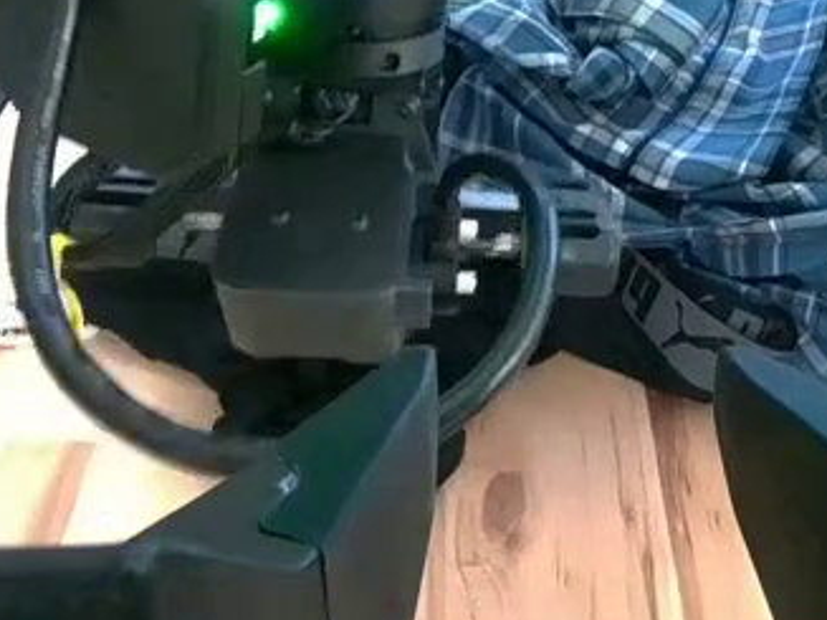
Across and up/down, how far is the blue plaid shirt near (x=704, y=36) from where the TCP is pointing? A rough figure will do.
8 cm right / 1 cm up.

